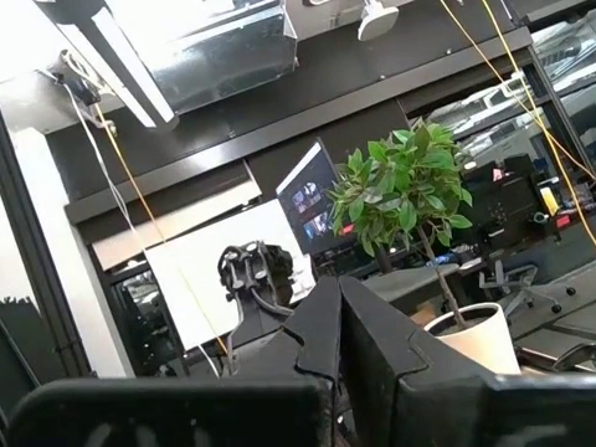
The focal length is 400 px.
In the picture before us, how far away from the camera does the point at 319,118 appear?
11.468 ft

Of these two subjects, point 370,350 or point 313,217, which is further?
point 313,217

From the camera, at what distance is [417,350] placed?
0.215 ft

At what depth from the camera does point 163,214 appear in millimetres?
3556

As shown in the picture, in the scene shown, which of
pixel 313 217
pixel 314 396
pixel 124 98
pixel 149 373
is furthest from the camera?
pixel 149 373

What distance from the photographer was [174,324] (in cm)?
310.8

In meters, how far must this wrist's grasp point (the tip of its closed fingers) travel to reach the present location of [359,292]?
0.02

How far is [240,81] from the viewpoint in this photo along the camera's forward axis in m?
3.21

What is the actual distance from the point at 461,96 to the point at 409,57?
1.893 ft

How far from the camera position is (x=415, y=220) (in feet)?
1.88

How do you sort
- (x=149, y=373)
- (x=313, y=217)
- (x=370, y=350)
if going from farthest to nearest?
(x=149, y=373), (x=313, y=217), (x=370, y=350)

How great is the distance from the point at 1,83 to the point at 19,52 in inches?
14.15

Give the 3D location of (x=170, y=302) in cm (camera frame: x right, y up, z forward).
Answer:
(-98.1, -60.8, 311.3)

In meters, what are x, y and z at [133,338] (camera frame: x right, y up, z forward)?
(-1.413, -0.987, 3.461)

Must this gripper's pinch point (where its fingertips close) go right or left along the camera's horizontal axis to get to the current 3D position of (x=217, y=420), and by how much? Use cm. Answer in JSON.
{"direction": "left", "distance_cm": 1.9}

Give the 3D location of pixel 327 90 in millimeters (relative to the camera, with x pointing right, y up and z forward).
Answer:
(258, 1172, 3519)

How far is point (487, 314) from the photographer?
0.66 meters

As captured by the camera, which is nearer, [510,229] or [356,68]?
[510,229]

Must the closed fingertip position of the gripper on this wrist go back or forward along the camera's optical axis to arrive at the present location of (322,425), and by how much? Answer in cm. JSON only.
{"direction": "back", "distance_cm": 7.4}

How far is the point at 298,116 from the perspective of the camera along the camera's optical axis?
3.50 m

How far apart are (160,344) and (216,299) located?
779 mm

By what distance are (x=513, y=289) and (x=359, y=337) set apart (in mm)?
3851

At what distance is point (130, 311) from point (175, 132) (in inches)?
63.08

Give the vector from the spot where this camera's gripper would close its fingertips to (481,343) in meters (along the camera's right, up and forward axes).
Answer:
(0.260, -0.159, 0.481)

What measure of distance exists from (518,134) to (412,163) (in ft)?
11.49

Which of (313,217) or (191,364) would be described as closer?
(313,217)

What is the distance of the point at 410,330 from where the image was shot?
7.3cm
